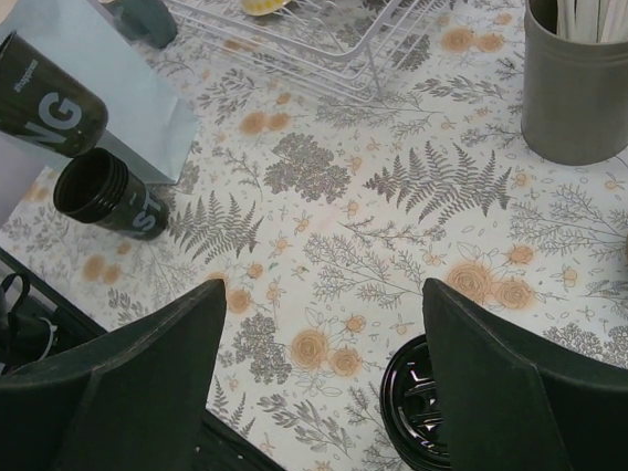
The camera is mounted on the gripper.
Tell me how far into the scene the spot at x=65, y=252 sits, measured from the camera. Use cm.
The spot at x=65, y=252 has a depth from the camera of 65.6 cm.
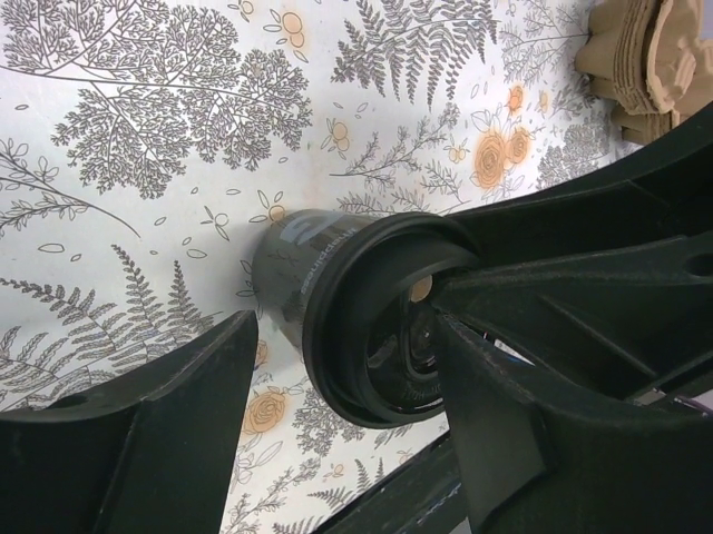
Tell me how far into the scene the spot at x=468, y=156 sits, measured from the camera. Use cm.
The spot at x=468, y=156 has a depth from the camera of 32.9 cm.
